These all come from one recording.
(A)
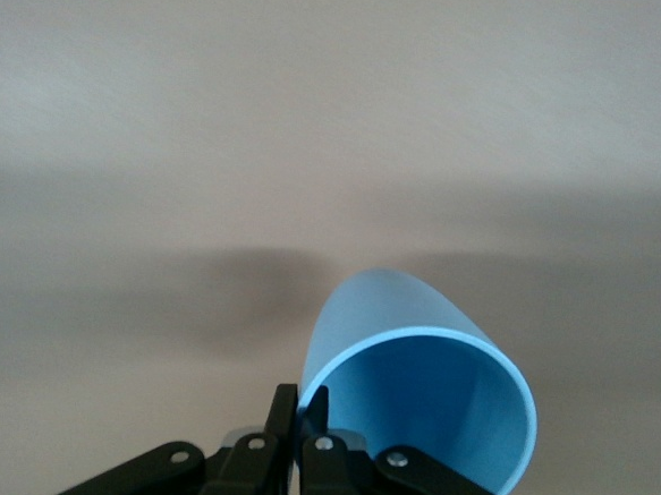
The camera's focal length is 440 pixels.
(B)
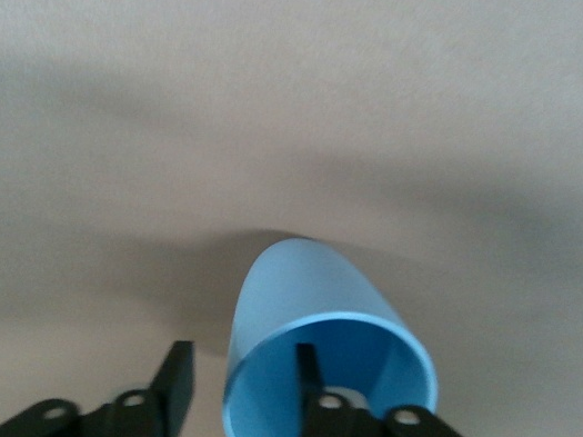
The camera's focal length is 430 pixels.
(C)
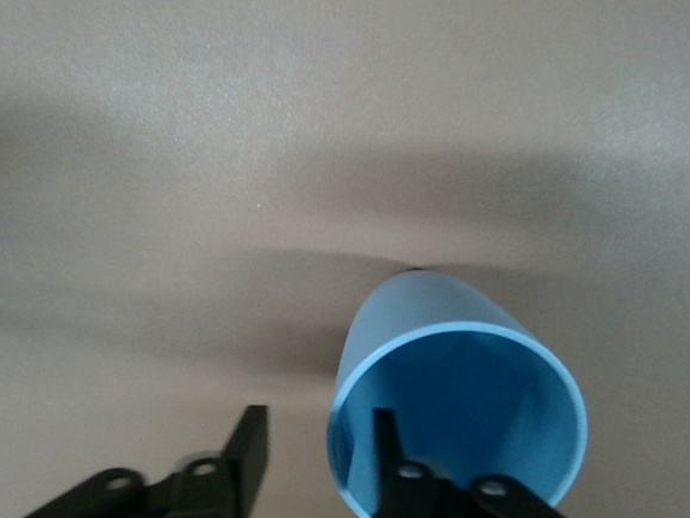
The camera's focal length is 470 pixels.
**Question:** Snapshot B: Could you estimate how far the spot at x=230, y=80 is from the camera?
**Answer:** approx. 0.213 m

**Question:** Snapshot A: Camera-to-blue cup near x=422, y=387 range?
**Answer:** approx. 0.216 m

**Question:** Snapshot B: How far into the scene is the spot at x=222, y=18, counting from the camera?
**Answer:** approx. 0.203 m

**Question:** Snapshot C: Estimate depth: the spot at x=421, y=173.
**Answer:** approx. 0.222 m

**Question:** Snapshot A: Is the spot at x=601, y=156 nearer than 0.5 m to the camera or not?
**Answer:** yep

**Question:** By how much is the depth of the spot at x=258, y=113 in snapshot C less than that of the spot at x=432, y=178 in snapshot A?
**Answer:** 0.095 m

